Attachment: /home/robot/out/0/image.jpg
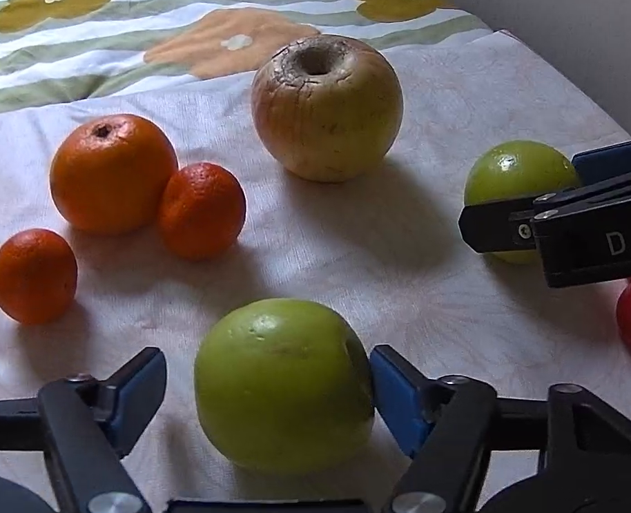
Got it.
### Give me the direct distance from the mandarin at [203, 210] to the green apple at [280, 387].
Close to 9.6 centimeters.

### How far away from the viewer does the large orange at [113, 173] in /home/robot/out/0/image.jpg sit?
I'd estimate 19.7 centimeters.

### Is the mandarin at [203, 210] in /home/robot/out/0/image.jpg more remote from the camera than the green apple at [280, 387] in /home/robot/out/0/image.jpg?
Yep.

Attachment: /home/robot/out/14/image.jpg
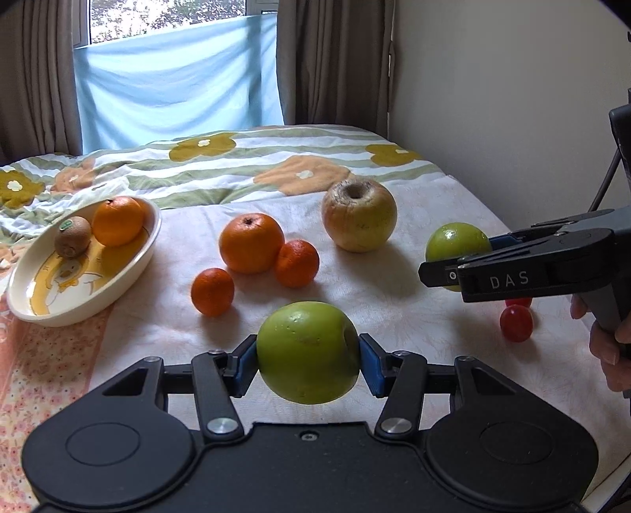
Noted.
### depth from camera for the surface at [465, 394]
Its depth is about 7.3 centimeters.

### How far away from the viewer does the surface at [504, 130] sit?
It's 69.7 centimeters away.

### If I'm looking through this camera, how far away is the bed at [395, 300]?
Its depth is about 24.0 centimeters.

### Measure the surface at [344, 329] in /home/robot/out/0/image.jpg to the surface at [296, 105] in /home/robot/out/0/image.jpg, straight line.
approx 11.8 centimeters

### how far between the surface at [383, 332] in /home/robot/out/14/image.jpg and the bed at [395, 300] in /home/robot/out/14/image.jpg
3.7 centimeters or so.

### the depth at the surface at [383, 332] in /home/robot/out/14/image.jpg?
21.5 centimeters or so.

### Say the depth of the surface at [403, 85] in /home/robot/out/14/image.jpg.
Roughly 113.8 centimeters.

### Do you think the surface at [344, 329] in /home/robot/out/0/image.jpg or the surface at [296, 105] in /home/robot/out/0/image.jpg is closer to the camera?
The surface at [344, 329] in /home/robot/out/0/image.jpg sits closer.

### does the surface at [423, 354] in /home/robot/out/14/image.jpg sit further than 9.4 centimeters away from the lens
Yep.

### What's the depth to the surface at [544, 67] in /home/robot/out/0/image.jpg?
Somewhere near 35.6 centimeters.

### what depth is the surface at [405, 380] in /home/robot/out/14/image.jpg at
Estimated at 8.4 centimeters.

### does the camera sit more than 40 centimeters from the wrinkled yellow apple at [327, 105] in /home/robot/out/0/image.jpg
Nope.

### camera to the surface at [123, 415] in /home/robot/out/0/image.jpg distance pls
The surface at [123, 415] in /home/robot/out/0/image.jpg sits about 10.3 centimeters away.

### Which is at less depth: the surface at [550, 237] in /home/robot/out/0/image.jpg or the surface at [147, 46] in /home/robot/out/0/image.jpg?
It's the surface at [550, 237] in /home/robot/out/0/image.jpg.

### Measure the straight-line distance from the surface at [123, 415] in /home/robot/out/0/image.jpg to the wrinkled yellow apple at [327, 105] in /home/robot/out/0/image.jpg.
roughly 15.6 centimeters

